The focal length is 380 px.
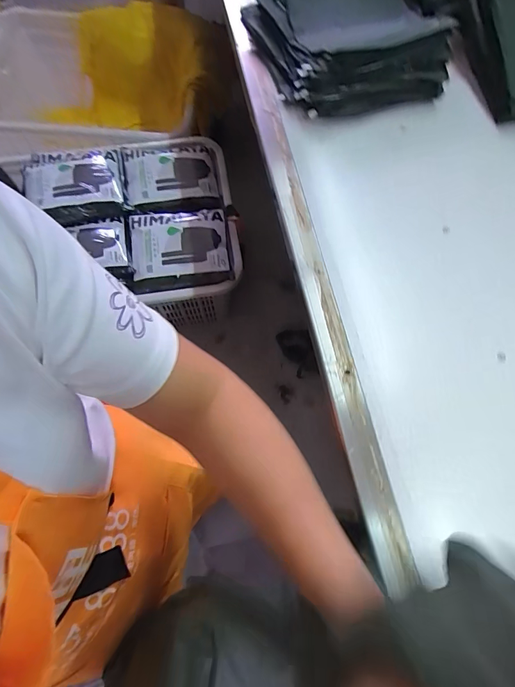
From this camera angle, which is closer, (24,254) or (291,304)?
(24,254)

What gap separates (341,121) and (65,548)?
82.9 centimetres

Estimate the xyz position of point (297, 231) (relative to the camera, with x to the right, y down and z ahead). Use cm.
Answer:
(7.3, -20.4, 68.4)

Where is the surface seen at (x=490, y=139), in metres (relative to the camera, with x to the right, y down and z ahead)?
(0.480, -0.421, 0.778)

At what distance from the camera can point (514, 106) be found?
2.400 feet

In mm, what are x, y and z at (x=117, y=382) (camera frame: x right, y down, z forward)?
(-96, 27, 260)

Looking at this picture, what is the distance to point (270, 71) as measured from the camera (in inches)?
30.59

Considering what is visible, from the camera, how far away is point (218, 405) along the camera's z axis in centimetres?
29.5

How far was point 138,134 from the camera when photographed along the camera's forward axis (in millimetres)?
1223

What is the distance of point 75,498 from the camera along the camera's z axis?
269 millimetres

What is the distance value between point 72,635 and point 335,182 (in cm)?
90.6

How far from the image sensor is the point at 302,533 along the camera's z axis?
0.26 metres

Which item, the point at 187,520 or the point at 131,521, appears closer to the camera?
the point at 131,521

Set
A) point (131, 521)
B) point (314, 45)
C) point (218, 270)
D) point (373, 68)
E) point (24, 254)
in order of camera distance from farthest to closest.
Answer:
point (218, 270) > point (314, 45) > point (373, 68) > point (131, 521) > point (24, 254)

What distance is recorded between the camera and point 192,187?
3.780ft

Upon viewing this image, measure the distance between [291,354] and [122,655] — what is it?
99.7cm

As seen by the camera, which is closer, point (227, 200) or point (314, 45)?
point (314, 45)

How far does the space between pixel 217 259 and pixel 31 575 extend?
0.93 metres

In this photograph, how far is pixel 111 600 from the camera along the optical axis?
0.38 m

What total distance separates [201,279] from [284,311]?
425 millimetres

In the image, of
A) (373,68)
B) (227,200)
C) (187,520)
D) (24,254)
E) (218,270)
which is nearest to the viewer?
(24,254)

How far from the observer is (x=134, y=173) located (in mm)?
1140

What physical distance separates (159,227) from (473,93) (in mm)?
814
